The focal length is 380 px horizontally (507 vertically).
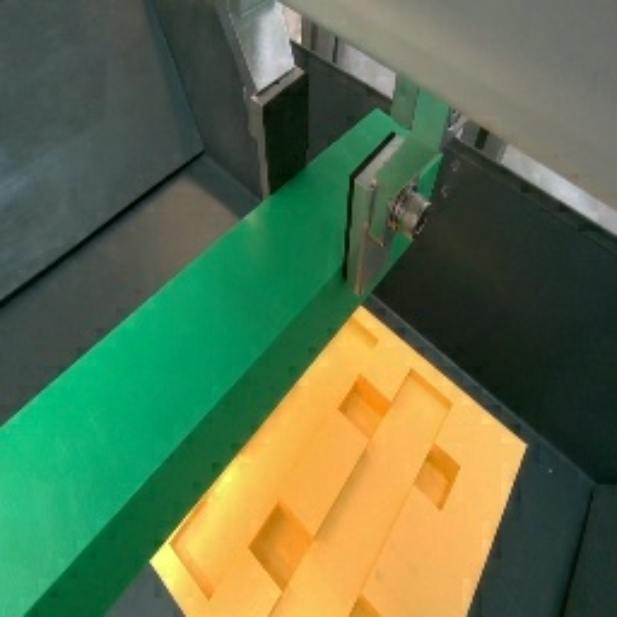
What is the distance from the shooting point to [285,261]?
0.427ft

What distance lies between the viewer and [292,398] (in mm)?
316

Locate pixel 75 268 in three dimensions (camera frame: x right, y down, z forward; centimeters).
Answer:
(-25.7, -3.4, 42.5)

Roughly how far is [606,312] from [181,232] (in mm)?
423

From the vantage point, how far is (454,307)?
36.8cm

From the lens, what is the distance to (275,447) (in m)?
0.295

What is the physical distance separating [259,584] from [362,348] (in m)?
0.169

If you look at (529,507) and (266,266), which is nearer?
(266,266)

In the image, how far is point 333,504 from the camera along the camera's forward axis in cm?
27.6

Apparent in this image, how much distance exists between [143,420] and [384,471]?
23.0 cm

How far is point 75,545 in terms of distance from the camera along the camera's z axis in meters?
0.085

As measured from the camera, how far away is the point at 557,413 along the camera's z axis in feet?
1.112

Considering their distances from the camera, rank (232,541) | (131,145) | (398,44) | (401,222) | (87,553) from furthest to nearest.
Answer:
1. (131,145)
2. (232,541)
3. (401,222)
4. (87,553)
5. (398,44)

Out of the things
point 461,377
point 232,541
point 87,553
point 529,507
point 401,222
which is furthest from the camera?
point 461,377

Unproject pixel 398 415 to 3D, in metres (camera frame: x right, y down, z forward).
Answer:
(0.081, 0.067, 0.314)

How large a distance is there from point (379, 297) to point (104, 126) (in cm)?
36.6

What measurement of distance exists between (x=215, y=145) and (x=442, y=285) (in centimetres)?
32.9

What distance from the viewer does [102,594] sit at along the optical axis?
98mm

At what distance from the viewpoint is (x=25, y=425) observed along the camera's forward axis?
0.098m

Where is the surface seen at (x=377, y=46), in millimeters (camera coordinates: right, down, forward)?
(14, -36, 68)

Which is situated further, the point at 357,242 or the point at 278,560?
the point at 278,560

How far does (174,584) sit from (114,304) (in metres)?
0.245

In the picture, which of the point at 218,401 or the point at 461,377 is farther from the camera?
the point at 461,377
